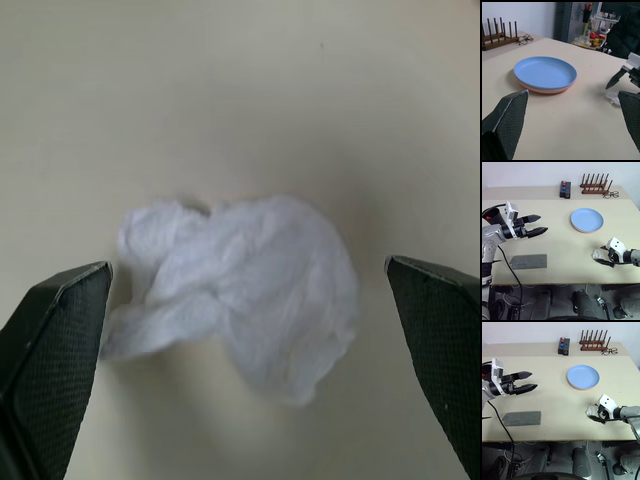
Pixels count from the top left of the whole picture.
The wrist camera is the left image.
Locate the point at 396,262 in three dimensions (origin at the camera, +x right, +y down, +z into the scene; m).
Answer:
(0.037, 0.005, 0.098)

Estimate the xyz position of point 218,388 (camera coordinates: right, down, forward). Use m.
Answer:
(-0.006, 0.040, 0.108)

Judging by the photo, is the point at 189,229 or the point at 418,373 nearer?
the point at 418,373

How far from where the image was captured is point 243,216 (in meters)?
0.119

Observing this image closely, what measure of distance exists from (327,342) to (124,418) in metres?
0.058

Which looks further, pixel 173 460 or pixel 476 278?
pixel 173 460

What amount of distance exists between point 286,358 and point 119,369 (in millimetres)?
46

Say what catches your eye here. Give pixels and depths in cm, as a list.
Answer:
- crumpled white tissue [240, 284]: 10.6 cm

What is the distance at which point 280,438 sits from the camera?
107 mm

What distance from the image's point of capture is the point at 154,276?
0.113 m

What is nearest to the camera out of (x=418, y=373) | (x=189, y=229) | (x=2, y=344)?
(x=2, y=344)

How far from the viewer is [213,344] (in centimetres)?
10.8

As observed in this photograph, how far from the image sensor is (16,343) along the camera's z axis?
0.059 meters

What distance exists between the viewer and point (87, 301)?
0.083 m

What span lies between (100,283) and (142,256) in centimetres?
2.6

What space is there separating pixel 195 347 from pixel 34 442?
0.176ft

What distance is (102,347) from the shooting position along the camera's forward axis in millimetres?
106

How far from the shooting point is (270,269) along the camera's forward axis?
10.7cm
